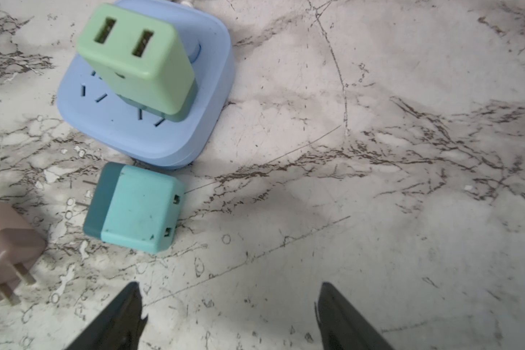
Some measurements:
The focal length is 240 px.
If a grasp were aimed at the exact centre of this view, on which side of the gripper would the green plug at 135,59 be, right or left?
left

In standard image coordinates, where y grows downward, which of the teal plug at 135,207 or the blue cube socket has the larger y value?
the teal plug

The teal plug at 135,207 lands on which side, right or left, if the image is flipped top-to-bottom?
left

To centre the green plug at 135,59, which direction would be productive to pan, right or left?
left

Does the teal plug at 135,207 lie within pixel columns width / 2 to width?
no

